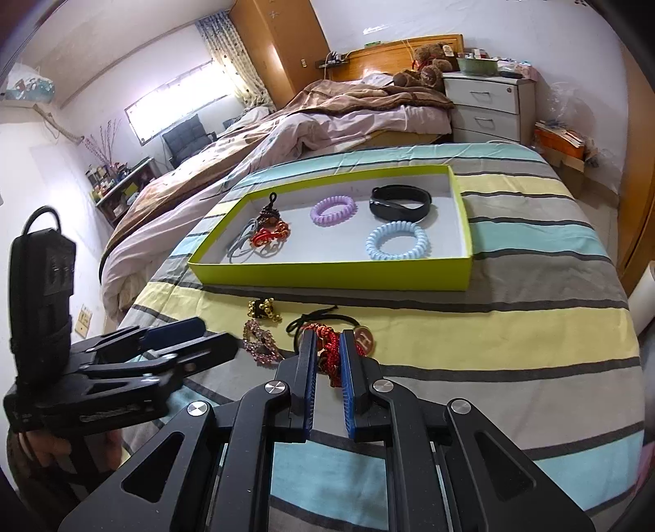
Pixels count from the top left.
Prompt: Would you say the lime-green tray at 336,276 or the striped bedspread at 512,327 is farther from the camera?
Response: the lime-green tray

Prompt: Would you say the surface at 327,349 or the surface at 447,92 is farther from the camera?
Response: the surface at 447,92

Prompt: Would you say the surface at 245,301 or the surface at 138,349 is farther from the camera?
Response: the surface at 245,301

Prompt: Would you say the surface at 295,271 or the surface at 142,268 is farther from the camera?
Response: the surface at 142,268

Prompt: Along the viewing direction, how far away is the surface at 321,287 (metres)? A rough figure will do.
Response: 0.21 m

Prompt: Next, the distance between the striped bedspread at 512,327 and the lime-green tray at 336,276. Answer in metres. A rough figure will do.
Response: 0.14 m

